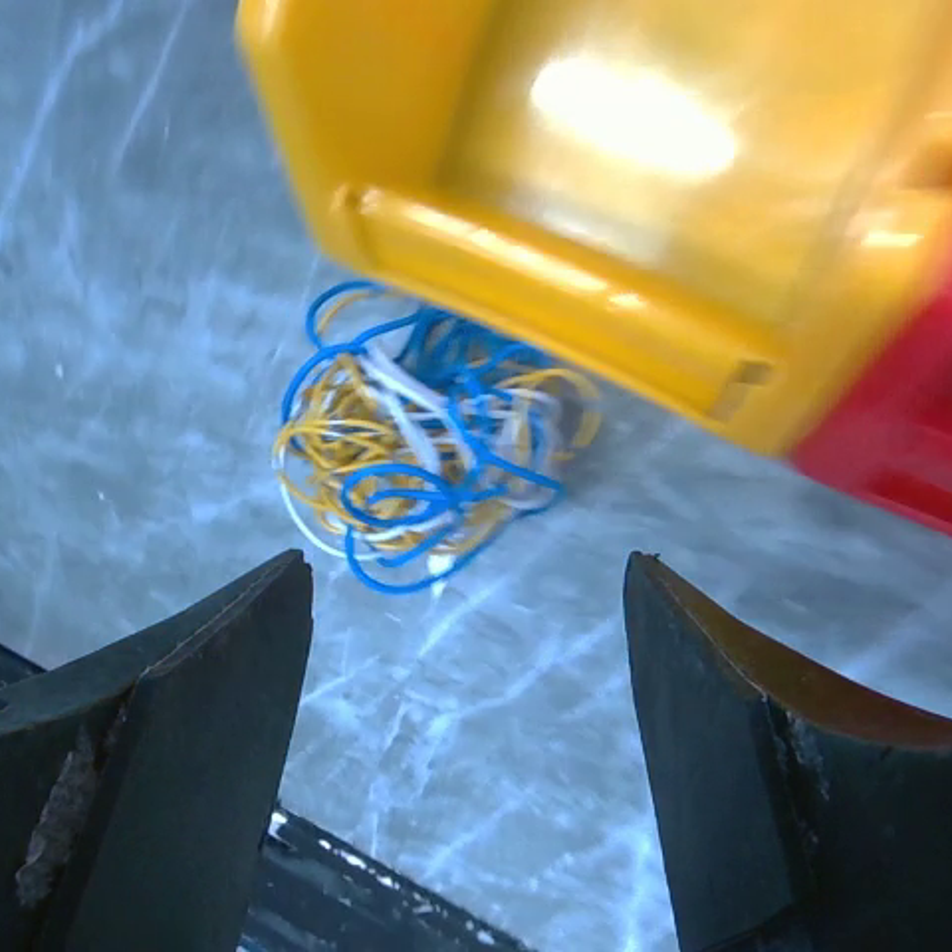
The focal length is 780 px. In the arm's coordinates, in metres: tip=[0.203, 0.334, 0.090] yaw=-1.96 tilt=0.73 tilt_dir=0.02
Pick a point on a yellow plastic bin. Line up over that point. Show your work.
Yellow plastic bin: pixel (707, 199)
Spot straight below the gripper: (564, 487)
Gap right in the image ≈ 0.034 m
Gap up in the image ≈ 0.075 m
Image right, in the arm's axes = (cos(yaw), sin(yaw)) = (cos(-1.96), sin(-1.96)) = (-0.379, -0.925)
Image up, in the arm's axes = (-sin(yaw), cos(yaw)) = (0.925, -0.379)
Move = gap right × image right + gap up × image up = 0.034 × (-0.379, -0.925) + 0.075 × (0.925, -0.379) = (0.056, -0.060) m
New position = tip + move = (0.203, 0.334) + (0.056, -0.060) = (0.259, 0.274) m
Length of the move = √(0.056² + (-0.060)²) = 0.082 m
Already lined up (within 0.02 m)? 0.082 ≥ 0.02, so no
